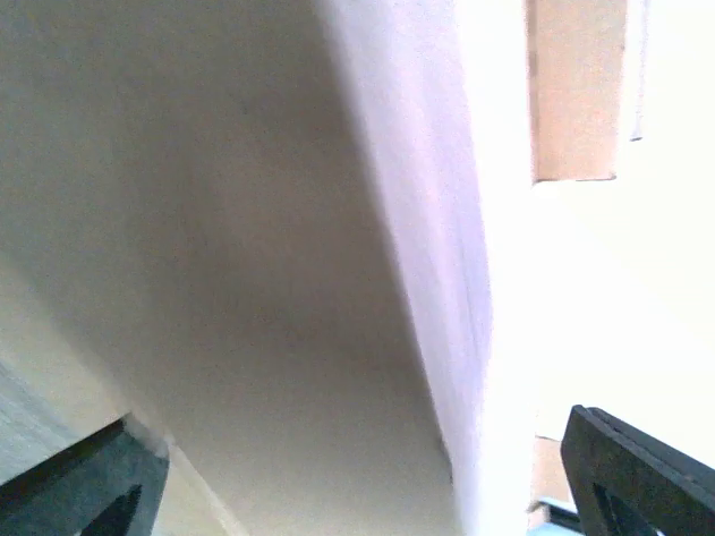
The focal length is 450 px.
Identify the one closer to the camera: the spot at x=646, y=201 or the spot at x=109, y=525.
the spot at x=109, y=525
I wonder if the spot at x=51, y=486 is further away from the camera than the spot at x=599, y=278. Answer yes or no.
no
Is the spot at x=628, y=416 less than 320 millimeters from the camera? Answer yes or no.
no
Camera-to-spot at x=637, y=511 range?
70 millimeters
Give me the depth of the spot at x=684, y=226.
521 millimeters
